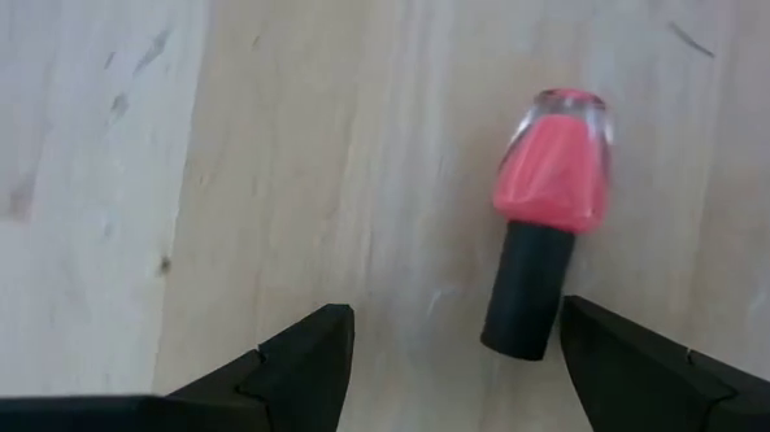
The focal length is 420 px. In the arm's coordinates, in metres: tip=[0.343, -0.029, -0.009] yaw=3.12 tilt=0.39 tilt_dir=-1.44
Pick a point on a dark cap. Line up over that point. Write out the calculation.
Dark cap: at (526, 292)
Going straight down, the gripper lands at: (457, 310)
Error right in the image ≈ 0.015 m
Error up in the image ≈ 0.006 m
Image right, in the arm's axes = (cos(yaw), sin(yaw)) = (cos(3.12), sin(3.12)) = (-1.000, 0.022)
Image up, in the arm's axes = (-sin(yaw), cos(yaw)) = (-0.022, -1.000)
Move = error right * image right + error up * image up = 0.015 * (-1.000, 0.022) + 0.006 * (-0.022, -1.000) = (-0.015, -0.006) m
New position = tip + move = (0.343, -0.029) + (-0.015, -0.006) = (0.328, -0.035) m
Length of the move = sqrt((-0.015)^2 + (-0.006)^2) = 0.016 m
Lined up before moving (within 0.02 m)? 0.016 < 0.02, so yes
